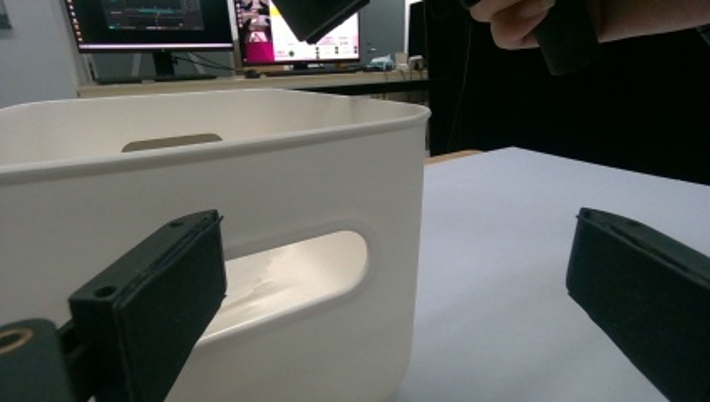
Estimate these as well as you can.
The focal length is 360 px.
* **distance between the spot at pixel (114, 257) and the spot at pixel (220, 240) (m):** 0.031
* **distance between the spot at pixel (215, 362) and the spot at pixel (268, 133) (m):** 0.250
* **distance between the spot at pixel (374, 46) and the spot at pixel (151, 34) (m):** 1.912
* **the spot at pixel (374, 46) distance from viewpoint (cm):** 302.2
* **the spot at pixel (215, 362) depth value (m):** 0.121
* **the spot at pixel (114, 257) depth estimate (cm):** 9.4
